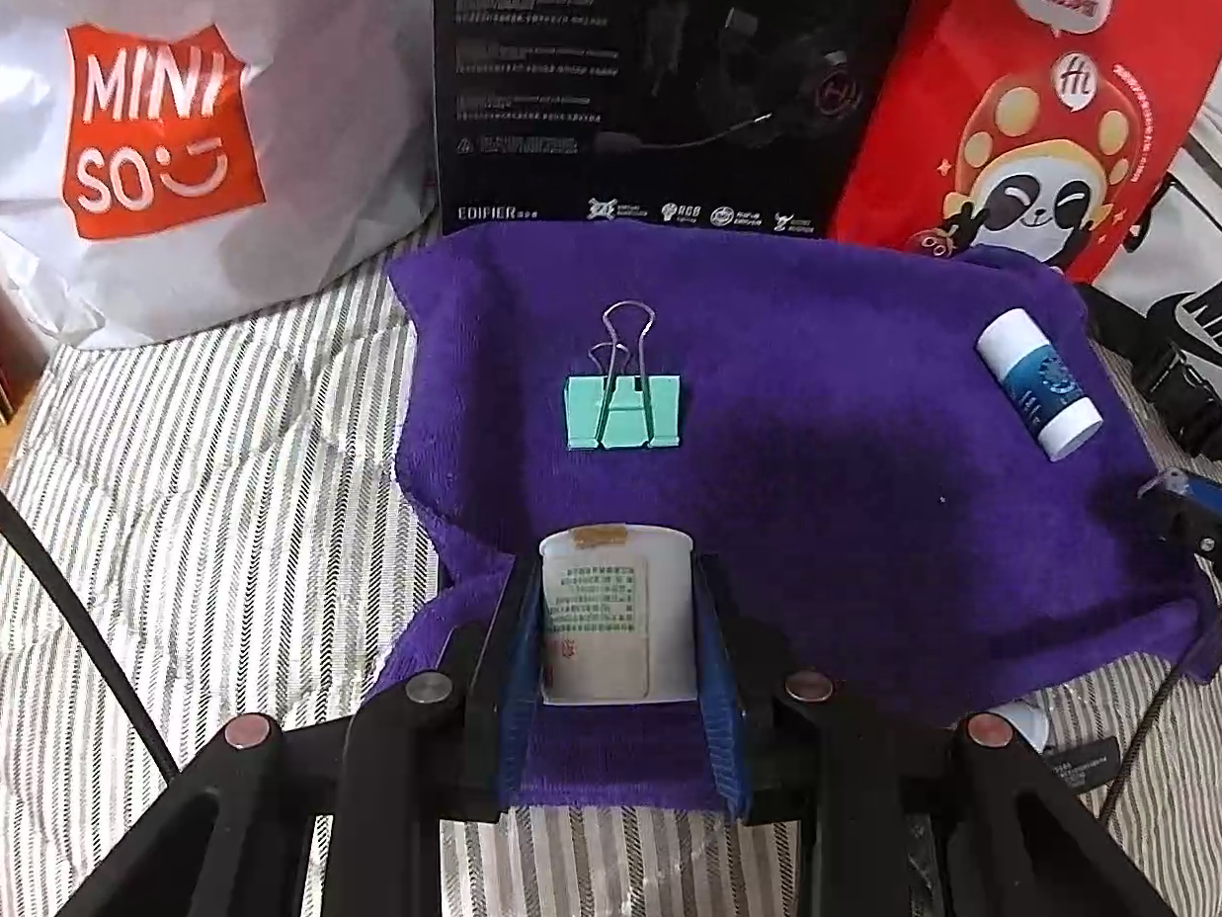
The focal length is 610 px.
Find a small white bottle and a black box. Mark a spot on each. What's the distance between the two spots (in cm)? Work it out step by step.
Small white bottle: pixel (614, 621), depth ≈ 9.7 cm
Black box: pixel (676, 8), depth ≈ 20.7 cm
Offset in the image plane ≈ 20.3 cm
Depth offset = 20.7 − 9.7 = 11.0 cm
Total distance = √(offset in the image plane² + depth offset²) = √(20.3² + 11.0²) = 23.1 cm
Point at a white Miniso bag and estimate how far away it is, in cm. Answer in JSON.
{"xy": [151, 58], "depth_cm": 12.1}
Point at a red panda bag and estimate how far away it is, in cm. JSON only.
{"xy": [1050, 58], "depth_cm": 20.3}
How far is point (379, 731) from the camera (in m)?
0.067
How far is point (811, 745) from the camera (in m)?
0.068
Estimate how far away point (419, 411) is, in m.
0.191
